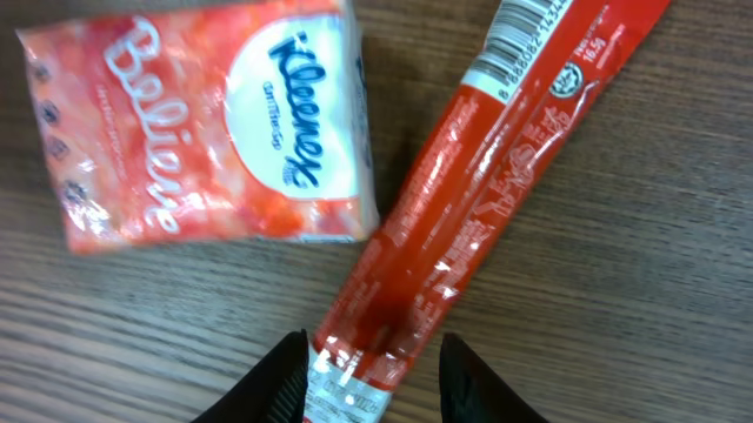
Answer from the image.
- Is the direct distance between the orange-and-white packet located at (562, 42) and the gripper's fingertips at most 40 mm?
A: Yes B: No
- B
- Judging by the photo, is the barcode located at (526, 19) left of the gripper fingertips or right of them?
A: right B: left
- A
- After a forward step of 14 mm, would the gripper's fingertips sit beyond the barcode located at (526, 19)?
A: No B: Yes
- A
